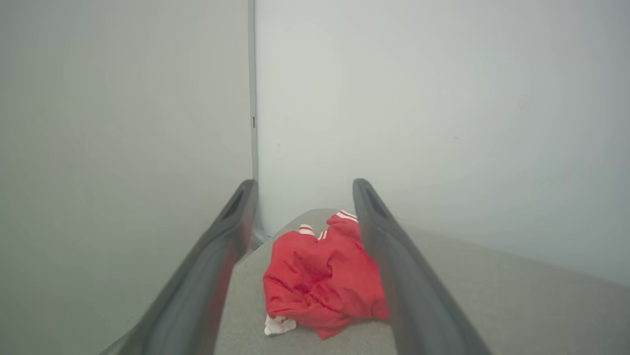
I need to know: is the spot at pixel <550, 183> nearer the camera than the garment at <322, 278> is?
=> nope
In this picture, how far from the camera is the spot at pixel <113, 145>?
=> around 47.9 cm
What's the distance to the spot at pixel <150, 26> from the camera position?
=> around 48.6 cm
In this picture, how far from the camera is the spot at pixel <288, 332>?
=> around 27.3 cm
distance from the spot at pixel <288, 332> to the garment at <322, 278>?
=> around 7.1 cm
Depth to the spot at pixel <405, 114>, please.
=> around 59.6 cm
